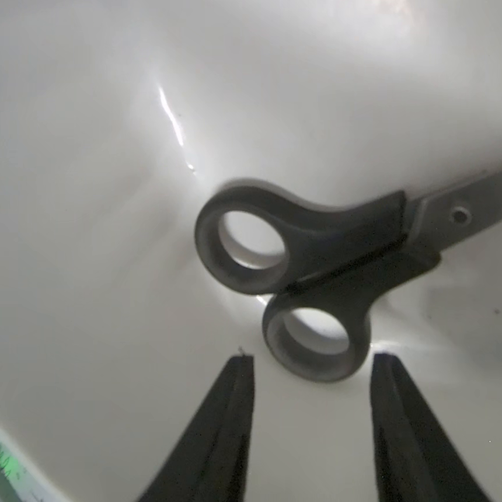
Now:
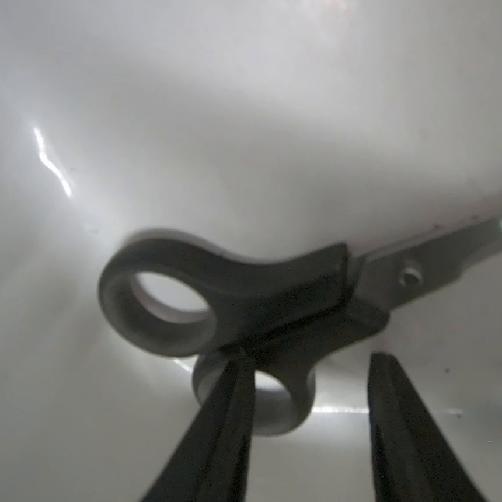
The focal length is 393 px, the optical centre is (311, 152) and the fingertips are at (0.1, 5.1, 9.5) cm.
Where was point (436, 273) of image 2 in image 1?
[483, 213]
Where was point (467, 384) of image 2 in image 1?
out of view
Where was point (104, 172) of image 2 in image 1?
[208, 119]
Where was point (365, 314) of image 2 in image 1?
[420, 253]
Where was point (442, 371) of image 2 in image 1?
[492, 312]
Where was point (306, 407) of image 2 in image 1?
[363, 350]
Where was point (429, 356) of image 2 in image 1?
[479, 298]
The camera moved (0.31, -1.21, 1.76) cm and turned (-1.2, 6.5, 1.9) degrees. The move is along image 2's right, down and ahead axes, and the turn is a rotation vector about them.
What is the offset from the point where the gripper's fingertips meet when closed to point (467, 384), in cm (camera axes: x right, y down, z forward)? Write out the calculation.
In image 1: out of view, so can't triangulate
Depth by eye ≈ 10.3 cm
Right of the camera ≈ 4.1 cm
Down from the camera ≈ 5.7 cm
From the fingertips = (right, down, depth) - fingertips = (4.1, 5.7, 10.3) - (0.1, 5.1, 9.5) = (4.0, 0.6, 0.8) cm
Between the fingers? maybe
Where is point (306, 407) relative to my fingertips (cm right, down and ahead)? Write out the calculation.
In image 1: (363, 350)
Lens distortion: small
Corrected for the turn = (363, 350) rotated by (1.2, -6.5, -1.9) degrees = (324, 337)
Disparity in y = 337 - 407 = -70 px
Pixels from centre = 337 - 152 = 185 px
Depth = (focal length × move down - pixels from centre × move ahead) / disparity = (393 × (-1.21) - 185 × 1.76) / (-70) = (-475.53 - 325.6) / (-70) = -801.13 / (-70) = 11.4 cm
Right of the camera ≈ -0.1 cm
Down from the camera ≈ 6.9 cm
From the fingertips = (right, down, depth) - fingertips = (-0.1, 6.9, 11.4) - (0.1, 5.1, 9.5) = (-0.2, 1.8, 1.9) cm
Between the fingers? no
